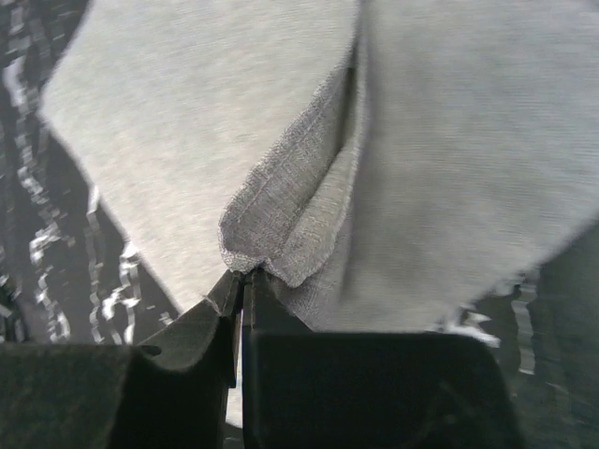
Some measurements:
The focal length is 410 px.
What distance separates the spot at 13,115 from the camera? 31.7 cm
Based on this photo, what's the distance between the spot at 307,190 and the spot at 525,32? 9.1 cm
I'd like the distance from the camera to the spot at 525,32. 14.1 cm
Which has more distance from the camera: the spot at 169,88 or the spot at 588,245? the spot at 169,88
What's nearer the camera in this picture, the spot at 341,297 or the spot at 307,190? the spot at 307,190
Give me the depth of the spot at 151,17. 21.8 cm
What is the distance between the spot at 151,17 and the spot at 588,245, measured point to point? 23.0 cm
